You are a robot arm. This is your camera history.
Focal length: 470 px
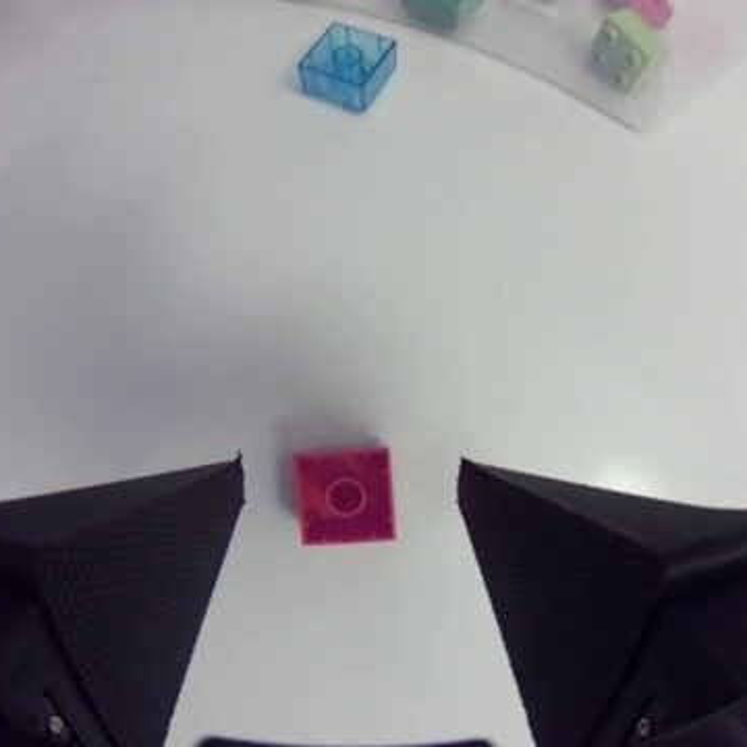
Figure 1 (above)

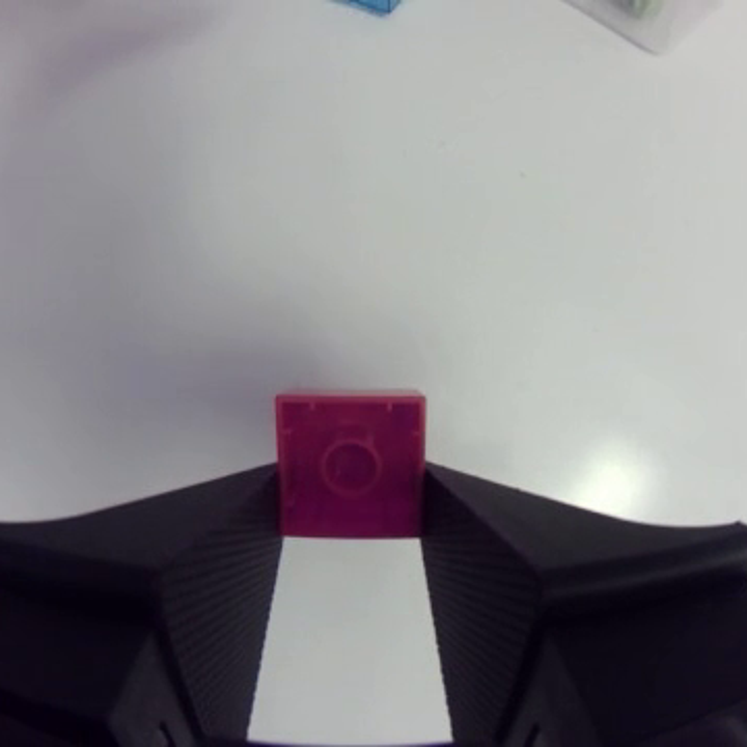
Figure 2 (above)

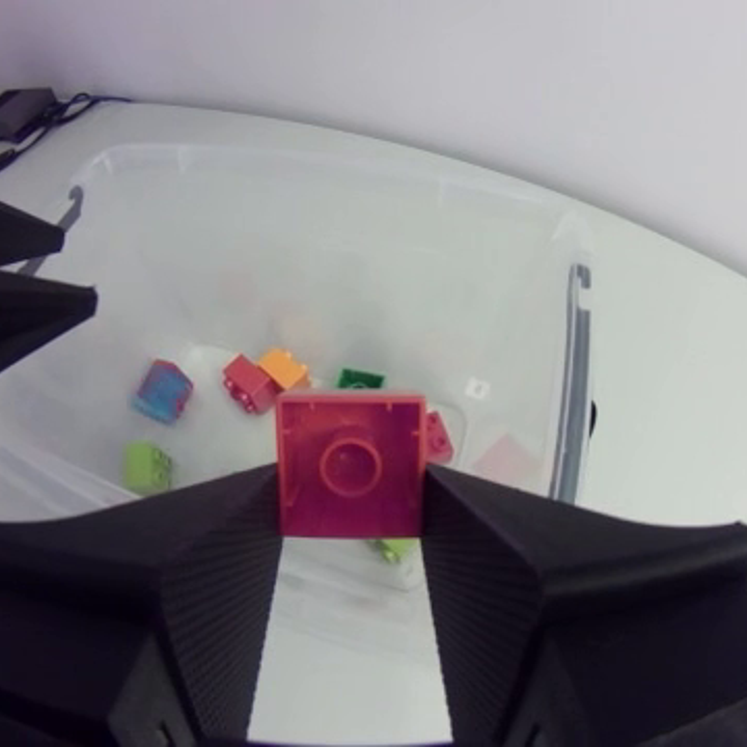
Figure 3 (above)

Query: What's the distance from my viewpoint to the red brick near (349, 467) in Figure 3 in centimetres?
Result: 9.7
